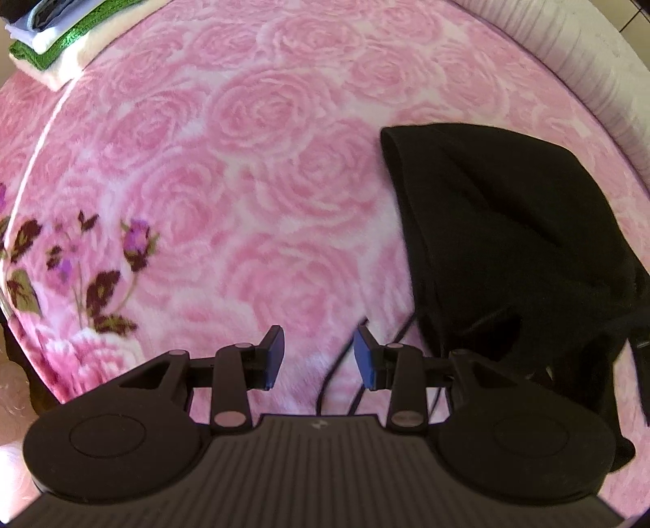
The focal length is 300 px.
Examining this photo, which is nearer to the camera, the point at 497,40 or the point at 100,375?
the point at 100,375

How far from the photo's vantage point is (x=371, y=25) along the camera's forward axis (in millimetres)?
311

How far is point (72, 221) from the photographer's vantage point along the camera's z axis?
0.23 meters

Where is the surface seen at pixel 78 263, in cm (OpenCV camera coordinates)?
(-23.3, 0.0, 22.5)

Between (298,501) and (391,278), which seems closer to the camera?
(298,501)

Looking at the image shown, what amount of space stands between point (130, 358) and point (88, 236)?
0.410 ft

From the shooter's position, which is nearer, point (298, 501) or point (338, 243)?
point (298, 501)

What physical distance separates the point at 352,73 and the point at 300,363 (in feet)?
1.00

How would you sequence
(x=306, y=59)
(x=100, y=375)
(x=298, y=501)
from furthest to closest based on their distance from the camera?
(x=306, y=59)
(x=100, y=375)
(x=298, y=501)

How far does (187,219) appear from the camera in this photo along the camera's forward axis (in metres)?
0.25

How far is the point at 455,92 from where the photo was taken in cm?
29.8

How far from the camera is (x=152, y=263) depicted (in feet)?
0.77

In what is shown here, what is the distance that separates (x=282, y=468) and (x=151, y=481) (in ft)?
0.08

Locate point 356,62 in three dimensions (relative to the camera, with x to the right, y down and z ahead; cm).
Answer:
(4.3, -23.4, 29.5)

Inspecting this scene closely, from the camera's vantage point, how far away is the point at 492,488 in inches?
1.44

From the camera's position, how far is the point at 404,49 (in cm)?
30.6

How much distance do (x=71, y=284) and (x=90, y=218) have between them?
68 millimetres

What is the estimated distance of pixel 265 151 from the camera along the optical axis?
0.869ft

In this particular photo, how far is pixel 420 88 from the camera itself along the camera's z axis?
11.63 inches

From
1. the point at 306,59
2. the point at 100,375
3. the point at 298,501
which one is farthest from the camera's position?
the point at 306,59

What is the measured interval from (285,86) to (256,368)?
0.29 m

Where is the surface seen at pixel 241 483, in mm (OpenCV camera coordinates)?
(-14, 39, 43)

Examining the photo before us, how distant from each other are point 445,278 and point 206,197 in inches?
8.37
